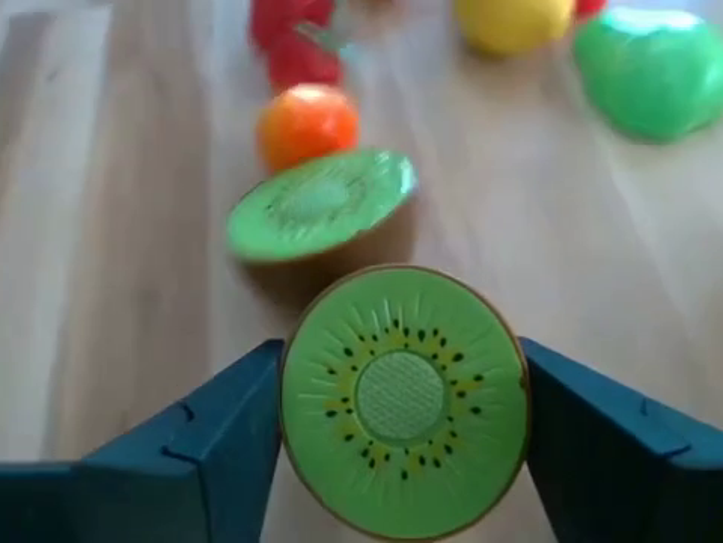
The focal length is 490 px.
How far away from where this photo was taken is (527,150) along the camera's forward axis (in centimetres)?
17.0

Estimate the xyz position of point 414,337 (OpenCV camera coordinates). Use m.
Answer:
(0.010, 0.012, 0.090)

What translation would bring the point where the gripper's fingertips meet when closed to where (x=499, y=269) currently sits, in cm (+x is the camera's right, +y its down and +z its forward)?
(3.2, -1.9, 3.9)

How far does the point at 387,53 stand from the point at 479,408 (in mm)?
155

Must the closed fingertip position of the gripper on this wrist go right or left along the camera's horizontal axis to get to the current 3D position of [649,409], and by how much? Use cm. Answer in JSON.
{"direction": "right", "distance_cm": 3.3}

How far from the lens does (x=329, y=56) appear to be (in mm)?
174

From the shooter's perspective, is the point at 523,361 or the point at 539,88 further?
the point at 539,88

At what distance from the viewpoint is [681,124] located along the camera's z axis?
0.166 meters

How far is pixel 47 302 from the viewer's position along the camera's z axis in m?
0.143

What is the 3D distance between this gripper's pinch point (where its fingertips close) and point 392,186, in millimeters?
41

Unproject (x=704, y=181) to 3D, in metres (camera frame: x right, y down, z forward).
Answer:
(0.115, -0.030, 0.163)

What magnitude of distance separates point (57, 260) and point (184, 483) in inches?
4.92

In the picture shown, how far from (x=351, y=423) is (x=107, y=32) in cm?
20.1

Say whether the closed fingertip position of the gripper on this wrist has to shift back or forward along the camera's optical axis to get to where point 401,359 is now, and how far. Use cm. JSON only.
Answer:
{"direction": "back", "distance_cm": 2.0}

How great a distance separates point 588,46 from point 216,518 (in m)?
0.198

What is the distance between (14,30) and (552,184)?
0.227 metres

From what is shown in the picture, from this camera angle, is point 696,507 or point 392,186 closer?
point 696,507

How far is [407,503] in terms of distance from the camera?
85 millimetres

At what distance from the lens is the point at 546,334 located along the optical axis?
0.138 meters

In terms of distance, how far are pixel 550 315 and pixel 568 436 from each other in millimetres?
67

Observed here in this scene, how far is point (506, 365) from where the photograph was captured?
8.8cm

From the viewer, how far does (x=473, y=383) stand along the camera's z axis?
88 millimetres

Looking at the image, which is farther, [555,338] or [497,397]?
[555,338]

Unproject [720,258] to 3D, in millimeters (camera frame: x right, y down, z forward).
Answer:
(110, -4, 149)

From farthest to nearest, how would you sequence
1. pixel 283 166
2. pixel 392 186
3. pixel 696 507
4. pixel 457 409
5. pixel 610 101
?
1. pixel 610 101
2. pixel 283 166
3. pixel 392 186
4. pixel 457 409
5. pixel 696 507

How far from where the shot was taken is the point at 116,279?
146mm

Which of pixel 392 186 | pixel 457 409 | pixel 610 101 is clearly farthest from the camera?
pixel 610 101
